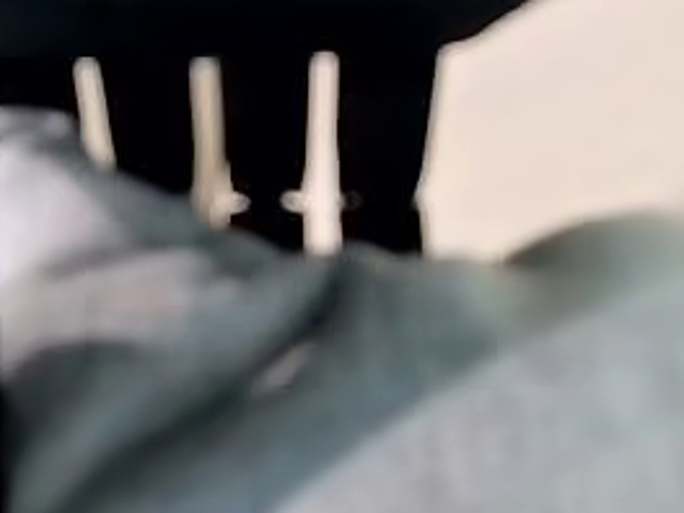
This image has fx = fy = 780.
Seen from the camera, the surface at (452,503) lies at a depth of 0.110 m.
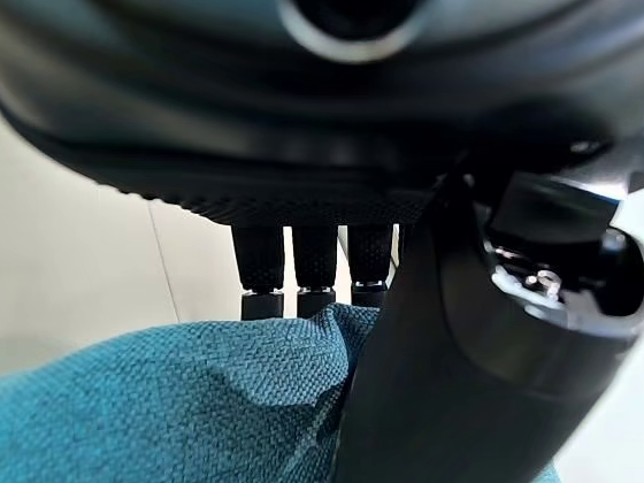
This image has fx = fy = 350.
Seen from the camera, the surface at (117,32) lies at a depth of 0.051 m.
